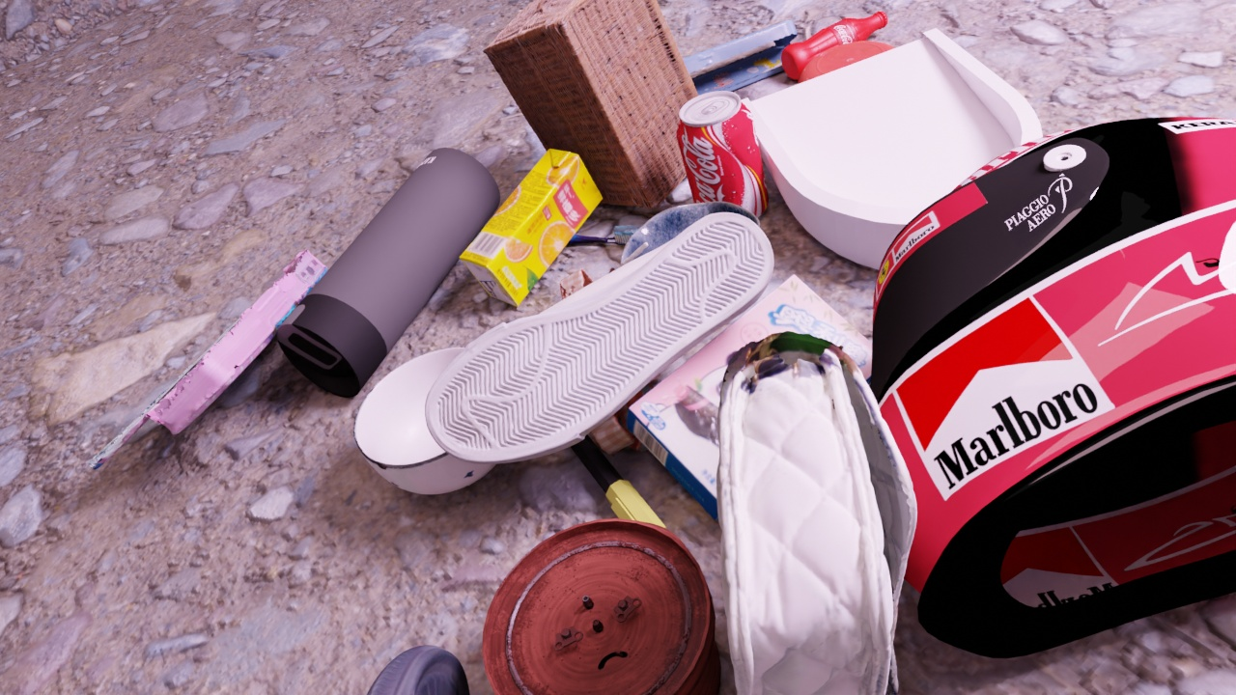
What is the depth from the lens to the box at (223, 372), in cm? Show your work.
Edge pixels: (96, 468), (313, 254)
Real size parallel to the image plane ≈ 26.4 cm
Size in the image = √((313 − 96)² + (468 − 254)²) = 305 px
Focal length ≈ 890 px
Distance = focal length × real size ÷ size in the image = 890 × 26.4 ÷ 305 = 77.0 cm
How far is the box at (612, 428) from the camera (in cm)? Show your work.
Edge pixels: (579, 269), (619, 451)
Real size parallel to the image plane ≈ 13.9 cm
Size in the image = √((619 − 579)² + (451 − 269)²) = 186 px
Distance = focal length × real size ÷ size in the image = 890 × 13.9 ÷ 186 = 66.5 cm
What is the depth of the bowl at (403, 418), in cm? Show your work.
Edge pixels: (406, 362), (442, 494)
Real size parallel to the image plane ≈ 9.8 cm
Size in the image = √((442 − 406)² + (494 − 362)²) = 137 px
Distance = focal length × real size ÷ size in the image = 890 × 9.8 ÷ 137 = 63.7 cm
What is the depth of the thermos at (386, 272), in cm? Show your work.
Edge pixels: (481, 163), (304, 375)
Real size parallel to the image plane ≈ 24.6 cm
Size in the image = √((481 − 304)² + (375 − 163)²) = 276 px
Distance = focal length × real size ÷ size in the image = 890 × 24.6 ÷ 276 = 79.3 cm
